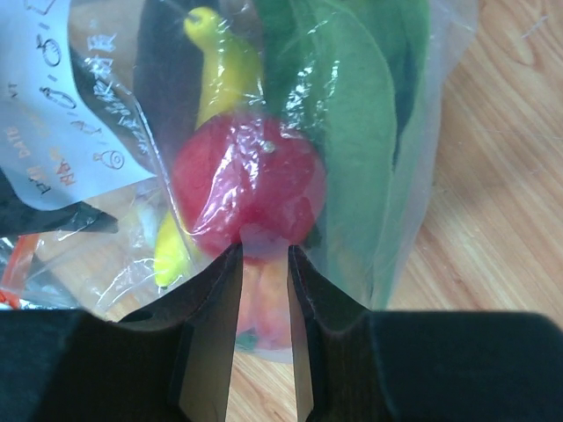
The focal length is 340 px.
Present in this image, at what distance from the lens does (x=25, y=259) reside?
284 millimetres

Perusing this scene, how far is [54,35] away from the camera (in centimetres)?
14.7

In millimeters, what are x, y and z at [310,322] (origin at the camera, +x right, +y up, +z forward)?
(6, -23, 71)

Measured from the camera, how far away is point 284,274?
0.504ft

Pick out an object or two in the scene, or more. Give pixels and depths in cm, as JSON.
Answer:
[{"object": "red round fruit", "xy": [247, 188], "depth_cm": 14.0}, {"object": "yellow banana", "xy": [221, 71], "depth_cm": 14.7}]

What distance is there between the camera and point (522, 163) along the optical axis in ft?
0.682

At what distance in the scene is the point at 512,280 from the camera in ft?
0.742

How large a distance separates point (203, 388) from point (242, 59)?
126 millimetres

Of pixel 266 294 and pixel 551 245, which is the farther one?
pixel 551 245

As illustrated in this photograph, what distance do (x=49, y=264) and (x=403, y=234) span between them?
0.923 feet

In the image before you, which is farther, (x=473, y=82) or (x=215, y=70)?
(x=473, y=82)

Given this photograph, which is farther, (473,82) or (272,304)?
(473,82)

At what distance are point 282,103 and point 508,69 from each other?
0.144m

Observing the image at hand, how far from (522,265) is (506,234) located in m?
0.025

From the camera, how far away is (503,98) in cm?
20.1

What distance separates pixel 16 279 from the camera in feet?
0.947

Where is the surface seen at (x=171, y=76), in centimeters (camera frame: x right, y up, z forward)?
(-4.9, 6.1, 15.6)

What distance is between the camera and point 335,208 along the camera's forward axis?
0.161 m
